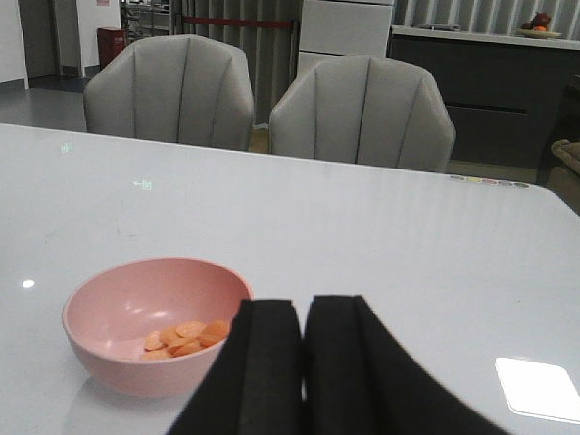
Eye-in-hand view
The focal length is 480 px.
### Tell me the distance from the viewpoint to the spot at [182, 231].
59.7 cm

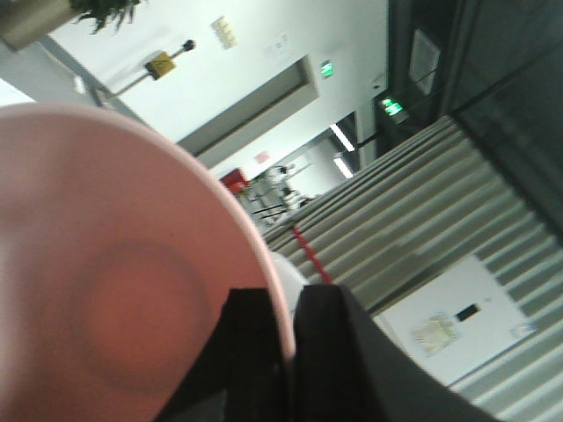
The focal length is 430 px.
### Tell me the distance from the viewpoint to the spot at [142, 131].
11.1 cm

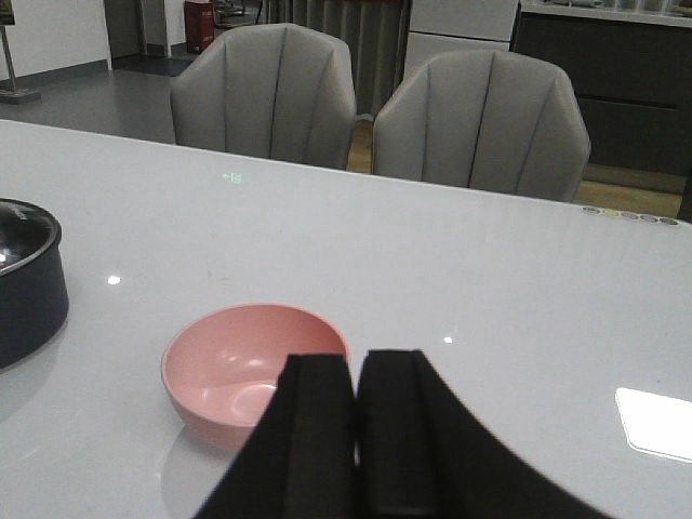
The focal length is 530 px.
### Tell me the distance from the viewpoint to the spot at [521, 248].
69.9 cm

